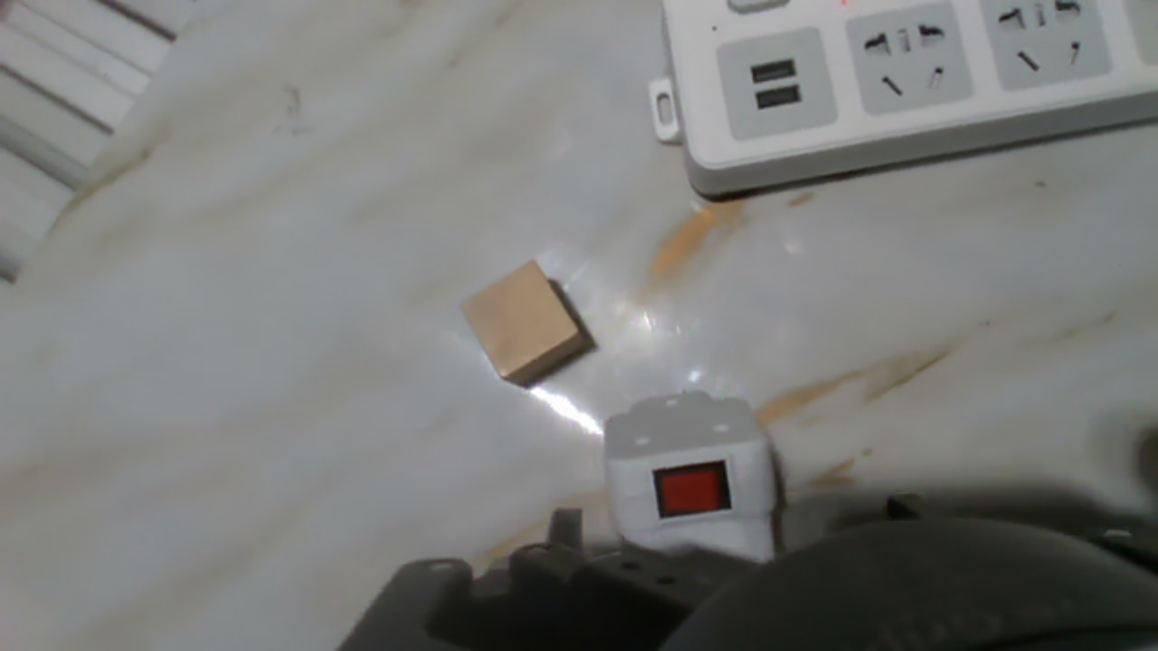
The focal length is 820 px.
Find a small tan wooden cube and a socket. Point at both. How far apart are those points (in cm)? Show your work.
Small tan wooden cube: at (525, 326), depth ≈ 26.5 cm
Socket: at (907, 44), depth ≈ 26.1 cm
Difference across the image ≈ 15.1 cm
Depth difference = 26.5 − 26.1 = 0.4 cm
Total distance = √(difference across the image² + depth difference²) = √(15.1² + 0.4²) = 15.1 cm
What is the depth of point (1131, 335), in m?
0.272
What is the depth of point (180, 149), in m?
0.323
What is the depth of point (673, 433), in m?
0.225
